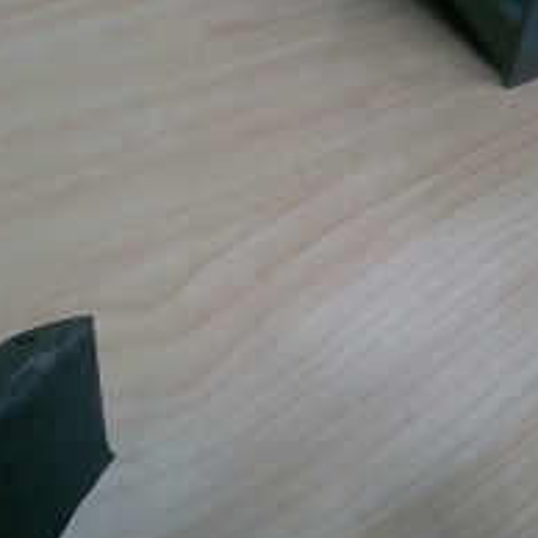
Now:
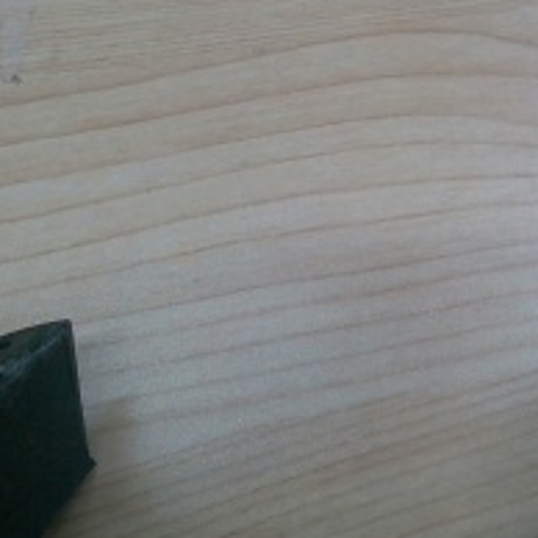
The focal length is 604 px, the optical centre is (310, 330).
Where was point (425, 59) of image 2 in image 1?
hidden
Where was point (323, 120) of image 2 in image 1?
out of view
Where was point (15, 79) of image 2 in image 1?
out of view
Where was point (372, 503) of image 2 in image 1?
out of view
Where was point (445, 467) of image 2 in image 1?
out of view
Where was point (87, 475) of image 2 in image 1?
on the gripper
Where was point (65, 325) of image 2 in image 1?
on the gripper
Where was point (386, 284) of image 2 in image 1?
out of view
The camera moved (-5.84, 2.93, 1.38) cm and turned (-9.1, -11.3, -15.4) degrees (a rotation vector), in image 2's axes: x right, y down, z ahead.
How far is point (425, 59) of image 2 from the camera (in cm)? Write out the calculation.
Same point in image 1: hidden, so can't triangulate
Depth: about 13.5 cm
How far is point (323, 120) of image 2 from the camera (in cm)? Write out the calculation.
Same point in image 1: out of view, so can't triangulate
Depth: about 12.7 cm
